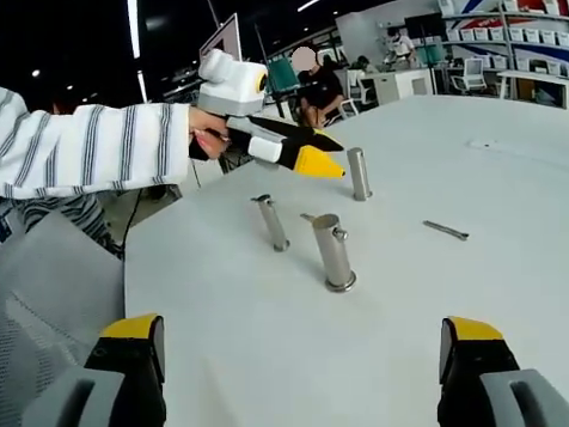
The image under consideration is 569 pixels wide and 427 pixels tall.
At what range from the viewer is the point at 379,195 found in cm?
30.7

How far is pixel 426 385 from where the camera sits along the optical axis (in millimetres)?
106

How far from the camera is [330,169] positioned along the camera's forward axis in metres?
0.222

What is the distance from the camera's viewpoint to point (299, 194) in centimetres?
38.2

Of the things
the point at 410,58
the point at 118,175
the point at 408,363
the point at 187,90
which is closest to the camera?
the point at 408,363

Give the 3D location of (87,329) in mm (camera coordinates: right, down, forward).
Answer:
(-242, 143, 216)

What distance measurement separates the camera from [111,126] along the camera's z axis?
0.759ft

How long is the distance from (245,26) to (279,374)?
2.164 metres

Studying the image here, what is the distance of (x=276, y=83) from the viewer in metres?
1.737

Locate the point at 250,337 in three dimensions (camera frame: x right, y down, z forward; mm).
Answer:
(-27, 98, 183)

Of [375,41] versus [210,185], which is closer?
[210,185]

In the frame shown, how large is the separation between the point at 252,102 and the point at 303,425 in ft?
0.981

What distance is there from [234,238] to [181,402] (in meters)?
0.216

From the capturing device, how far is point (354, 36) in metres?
4.701

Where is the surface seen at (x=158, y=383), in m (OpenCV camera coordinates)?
(-0.047, 0.063, 0.070)

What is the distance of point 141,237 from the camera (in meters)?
0.430

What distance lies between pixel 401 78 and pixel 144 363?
3645 millimetres

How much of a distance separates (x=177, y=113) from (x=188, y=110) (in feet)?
0.044

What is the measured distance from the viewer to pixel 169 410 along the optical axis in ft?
0.431

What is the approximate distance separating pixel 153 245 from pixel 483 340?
0.434m

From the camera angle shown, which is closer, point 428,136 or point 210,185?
point 428,136

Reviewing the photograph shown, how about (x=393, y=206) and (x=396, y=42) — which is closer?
(x=393, y=206)

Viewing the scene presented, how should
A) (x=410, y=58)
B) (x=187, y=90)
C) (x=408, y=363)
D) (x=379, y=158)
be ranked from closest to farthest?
1. (x=408, y=363)
2. (x=379, y=158)
3. (x=410, y=58)
4. (x=187, y=90)
